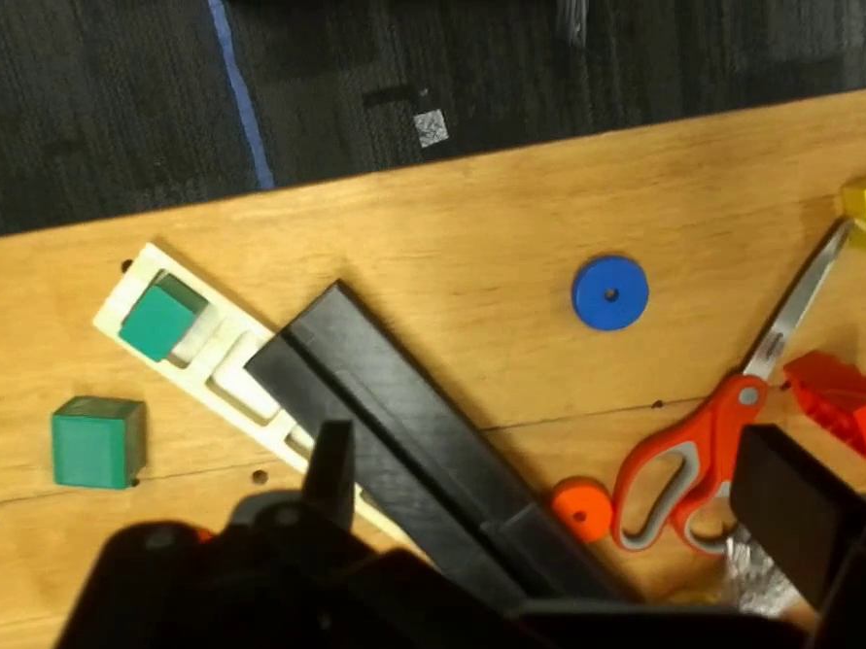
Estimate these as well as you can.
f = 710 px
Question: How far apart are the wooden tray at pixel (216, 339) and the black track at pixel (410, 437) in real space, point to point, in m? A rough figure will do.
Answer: ~0.11 m

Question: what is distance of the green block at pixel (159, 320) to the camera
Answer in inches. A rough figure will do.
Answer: That's 13 in.

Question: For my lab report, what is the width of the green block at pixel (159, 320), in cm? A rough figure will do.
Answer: Approximately 3 cm.

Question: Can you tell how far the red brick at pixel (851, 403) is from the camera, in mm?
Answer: I'd say 329 mm.

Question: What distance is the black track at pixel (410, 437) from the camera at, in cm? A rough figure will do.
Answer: 37 cm.

